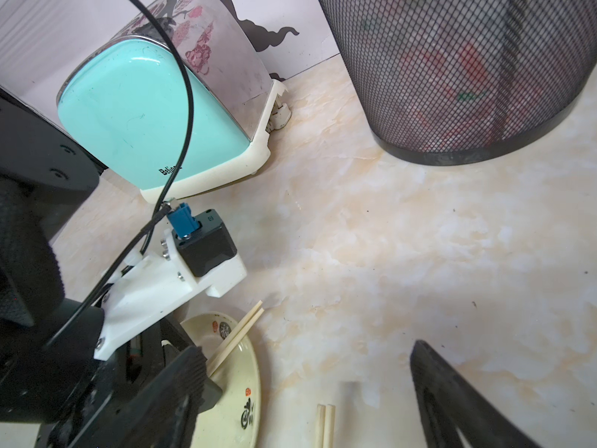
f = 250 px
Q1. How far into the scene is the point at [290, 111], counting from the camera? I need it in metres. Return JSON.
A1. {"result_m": 0.407}

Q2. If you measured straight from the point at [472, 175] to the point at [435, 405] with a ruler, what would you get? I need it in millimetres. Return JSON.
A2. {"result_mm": 193}

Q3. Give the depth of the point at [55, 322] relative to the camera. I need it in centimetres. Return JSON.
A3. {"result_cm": 14.2}

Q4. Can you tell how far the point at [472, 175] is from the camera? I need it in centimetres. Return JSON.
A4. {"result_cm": 21.1}

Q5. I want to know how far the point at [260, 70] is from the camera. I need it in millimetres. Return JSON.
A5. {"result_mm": 377}

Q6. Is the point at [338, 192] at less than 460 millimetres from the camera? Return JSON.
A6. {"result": true}

